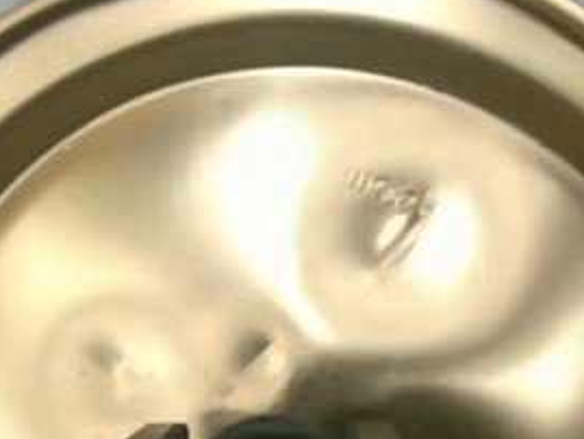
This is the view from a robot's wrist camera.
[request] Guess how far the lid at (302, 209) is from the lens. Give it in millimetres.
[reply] ~133 millimetres
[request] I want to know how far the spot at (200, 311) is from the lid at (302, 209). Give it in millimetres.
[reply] ~23 millimetres
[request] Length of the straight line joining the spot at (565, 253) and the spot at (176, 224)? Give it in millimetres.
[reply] ~62 millimetres
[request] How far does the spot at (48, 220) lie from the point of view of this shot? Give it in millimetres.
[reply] ~143 millimetres
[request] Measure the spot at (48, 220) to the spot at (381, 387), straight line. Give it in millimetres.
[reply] ~61 millimetres
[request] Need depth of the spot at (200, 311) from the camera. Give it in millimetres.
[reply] ~137 millimetres
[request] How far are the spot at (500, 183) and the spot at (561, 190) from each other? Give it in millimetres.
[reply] ~9 millimetres
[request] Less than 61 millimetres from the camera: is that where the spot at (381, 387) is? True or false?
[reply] false
